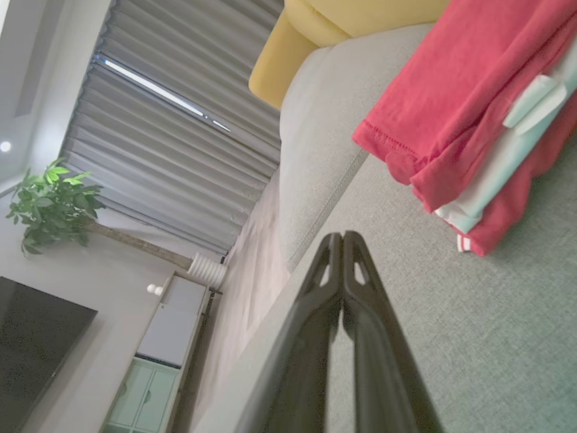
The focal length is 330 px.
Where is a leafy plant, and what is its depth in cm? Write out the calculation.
Position in the image: (54, 204)
Edge pixels: (47, 167), (61, 241)
Span in the image = sqrt((61 - 47)^2 + (241 - 167)^2) = 75 px
True span ≈ 67.1 cm
Distance = focal length * true span / span in the image = 330 * 67.1 / 75 = 295.2 cm
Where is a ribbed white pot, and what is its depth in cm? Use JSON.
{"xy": [207, 271], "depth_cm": 334.8}
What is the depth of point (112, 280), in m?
2.980
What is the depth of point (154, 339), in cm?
235.4
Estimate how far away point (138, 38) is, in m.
3.100
